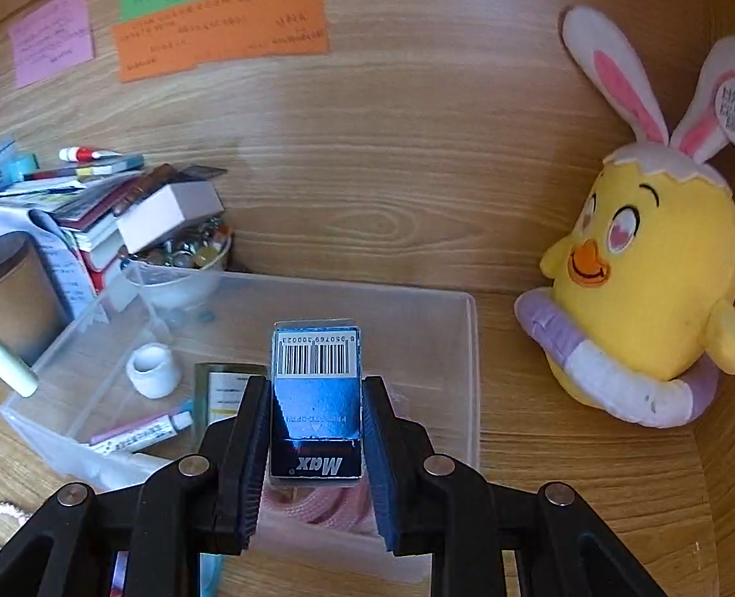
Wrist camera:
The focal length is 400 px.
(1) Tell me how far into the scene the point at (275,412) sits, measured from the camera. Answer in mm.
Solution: 112 millimetres
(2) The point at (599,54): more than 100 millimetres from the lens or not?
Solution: yes
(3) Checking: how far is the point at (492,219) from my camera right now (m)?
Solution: 0.331 metres
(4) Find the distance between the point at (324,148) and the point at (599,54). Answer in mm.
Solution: 234 millimetres
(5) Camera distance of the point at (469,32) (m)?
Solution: 0.242 metres
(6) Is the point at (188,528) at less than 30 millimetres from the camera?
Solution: no
